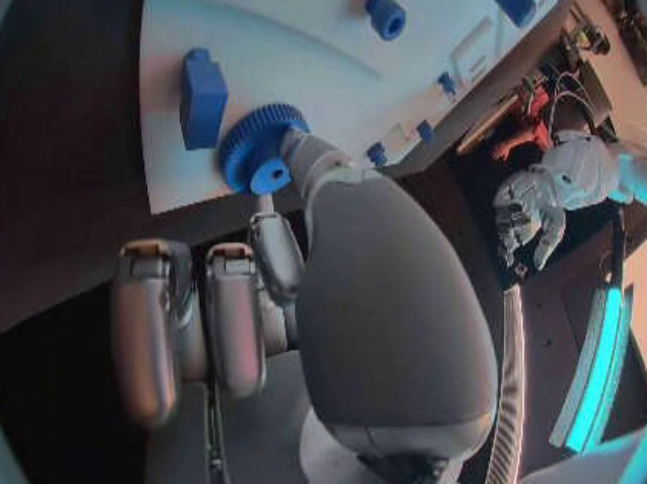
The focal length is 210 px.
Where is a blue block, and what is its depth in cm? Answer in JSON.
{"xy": [203, 88], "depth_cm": 5.5}
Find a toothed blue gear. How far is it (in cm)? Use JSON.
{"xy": [249, 159], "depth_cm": 12.6}
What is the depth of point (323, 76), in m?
0.107
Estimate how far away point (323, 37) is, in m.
0.074
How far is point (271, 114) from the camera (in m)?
0.106
